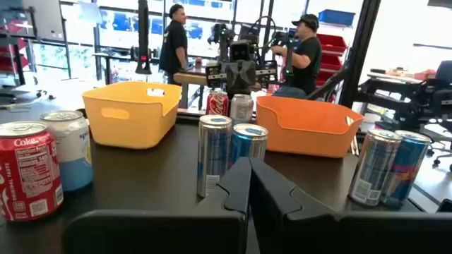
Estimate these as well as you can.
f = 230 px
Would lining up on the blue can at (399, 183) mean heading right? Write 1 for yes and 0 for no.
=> 1
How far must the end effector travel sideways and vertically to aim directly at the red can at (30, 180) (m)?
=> left by 0.262 / down by 0.104
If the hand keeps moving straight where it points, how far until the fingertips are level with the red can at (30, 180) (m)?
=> 0.151
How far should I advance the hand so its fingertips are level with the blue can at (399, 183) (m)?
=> 0.241
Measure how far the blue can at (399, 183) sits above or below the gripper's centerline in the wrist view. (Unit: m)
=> down by 0.166
